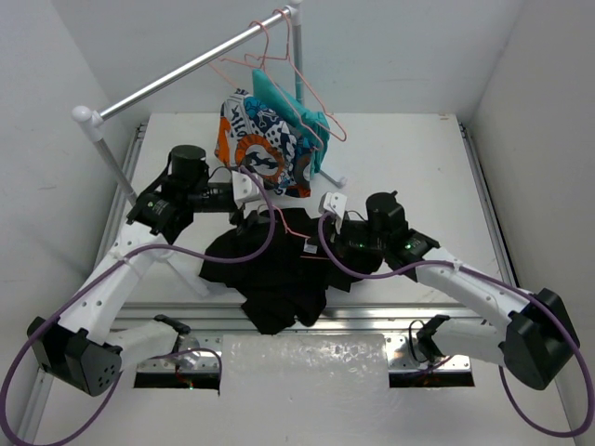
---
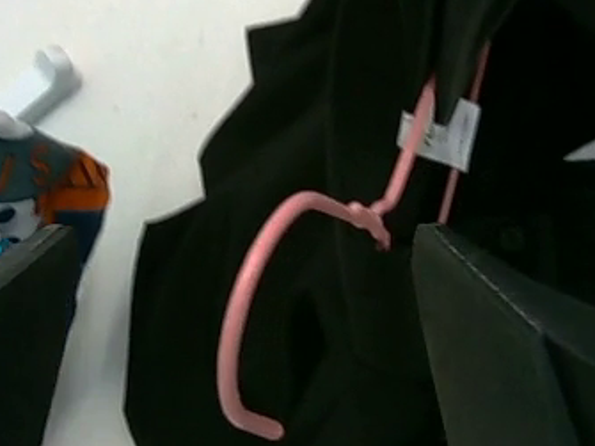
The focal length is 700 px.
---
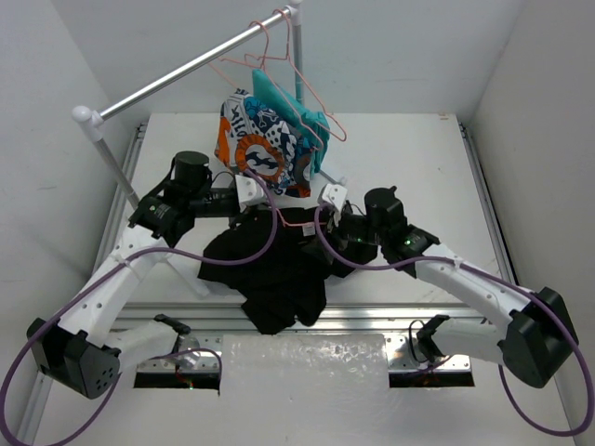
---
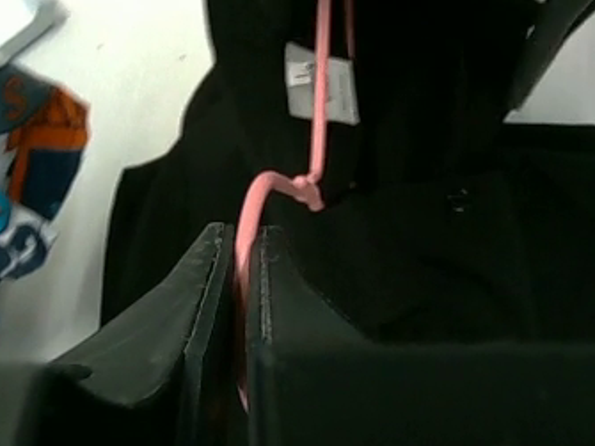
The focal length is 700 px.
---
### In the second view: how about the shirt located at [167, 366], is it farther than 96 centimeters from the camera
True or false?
false

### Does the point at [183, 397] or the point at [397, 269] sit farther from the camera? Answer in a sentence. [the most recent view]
I think the point at [397, 269].

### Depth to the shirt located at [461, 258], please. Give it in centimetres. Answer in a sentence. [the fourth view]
The depth is 34.3 centimeters.

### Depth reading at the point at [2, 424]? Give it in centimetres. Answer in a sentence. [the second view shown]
It's roughly 11.1 centimeters from the lens.

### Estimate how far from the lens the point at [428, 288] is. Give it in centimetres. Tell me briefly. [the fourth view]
34.3 centimeters, roughly.

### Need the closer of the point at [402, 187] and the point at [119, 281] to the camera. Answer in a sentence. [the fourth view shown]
The nearer one is the point at [402, 187].

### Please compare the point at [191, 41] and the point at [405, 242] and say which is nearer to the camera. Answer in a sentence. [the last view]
The point at [405, 242] is nearer the lens.

